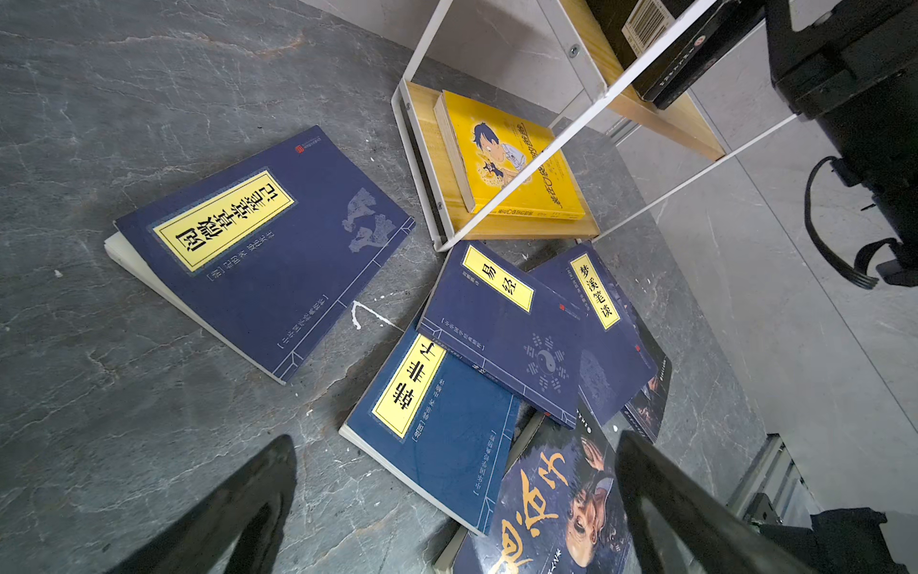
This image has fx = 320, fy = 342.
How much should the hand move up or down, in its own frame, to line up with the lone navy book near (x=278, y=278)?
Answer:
0.022 metres down.
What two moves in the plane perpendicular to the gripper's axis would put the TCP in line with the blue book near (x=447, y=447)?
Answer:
0.006 metres to the left and 0.138 metres down.
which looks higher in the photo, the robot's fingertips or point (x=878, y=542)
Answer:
The robot's fingertips.
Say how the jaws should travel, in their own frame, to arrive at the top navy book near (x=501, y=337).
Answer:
0.046 metres to the right, 0.112 metres down and 0.200 metres forward.
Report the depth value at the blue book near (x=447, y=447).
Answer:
~0.249 metres.
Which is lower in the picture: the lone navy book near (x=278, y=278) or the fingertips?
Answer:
The fingertips.
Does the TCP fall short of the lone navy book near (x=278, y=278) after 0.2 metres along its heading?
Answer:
No.
